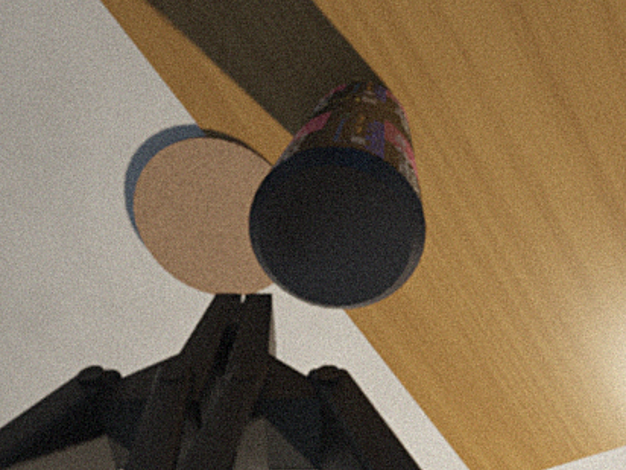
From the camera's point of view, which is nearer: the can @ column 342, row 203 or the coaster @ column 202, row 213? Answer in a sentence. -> The can is nearer the lens.
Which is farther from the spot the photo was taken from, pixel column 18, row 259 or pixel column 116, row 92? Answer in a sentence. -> I'd go with pixel column 18, row 259.
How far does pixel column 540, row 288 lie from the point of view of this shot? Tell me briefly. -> About 27.8 centimeters from the camera.
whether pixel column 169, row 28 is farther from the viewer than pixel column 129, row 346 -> no
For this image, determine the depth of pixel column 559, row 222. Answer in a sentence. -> Its depth is about 26.0 centimeters.
